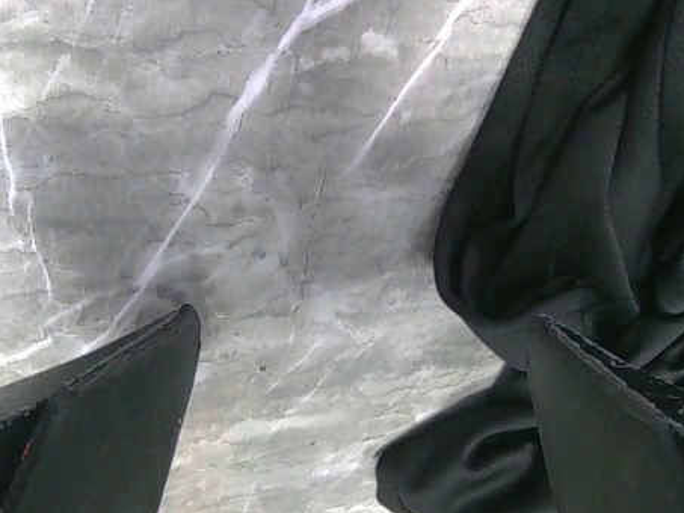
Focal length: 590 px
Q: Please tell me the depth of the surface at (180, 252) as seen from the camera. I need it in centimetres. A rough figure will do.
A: Maybe 15 cm.
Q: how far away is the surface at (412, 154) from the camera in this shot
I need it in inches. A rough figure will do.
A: I'd say 6 in.
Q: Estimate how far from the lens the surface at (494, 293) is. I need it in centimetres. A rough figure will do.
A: Approximately 16 cm.
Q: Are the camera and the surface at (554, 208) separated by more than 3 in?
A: yes
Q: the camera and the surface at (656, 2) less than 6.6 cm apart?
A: no
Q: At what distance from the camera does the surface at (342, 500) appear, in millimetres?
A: Around 232 mm.
